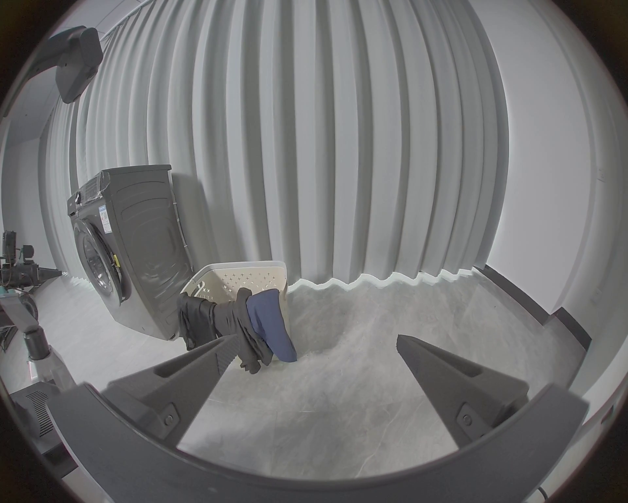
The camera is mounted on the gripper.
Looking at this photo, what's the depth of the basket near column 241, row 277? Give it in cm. 72.7
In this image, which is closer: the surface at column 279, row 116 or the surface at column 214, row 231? surface at column 279, row 116
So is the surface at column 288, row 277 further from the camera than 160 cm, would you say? No
